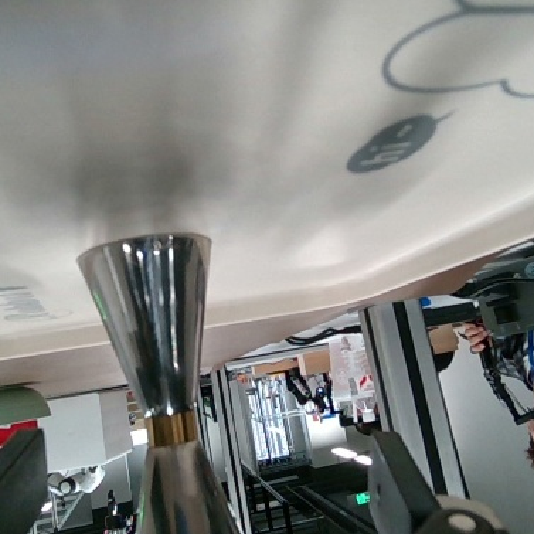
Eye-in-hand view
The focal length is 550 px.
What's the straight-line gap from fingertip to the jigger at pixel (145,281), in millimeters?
roughly 59 millimeters
